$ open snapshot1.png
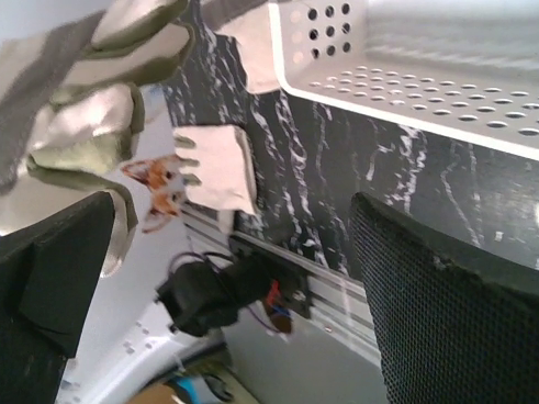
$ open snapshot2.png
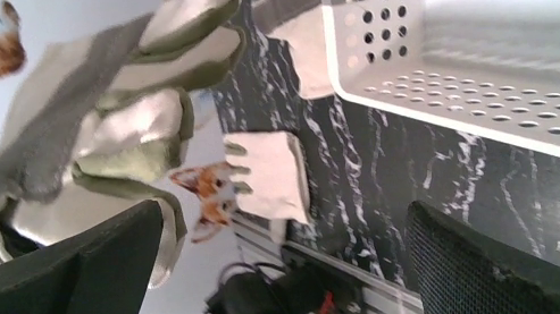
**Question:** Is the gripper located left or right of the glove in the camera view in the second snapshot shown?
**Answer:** right

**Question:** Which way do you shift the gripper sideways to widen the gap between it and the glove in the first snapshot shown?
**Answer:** right

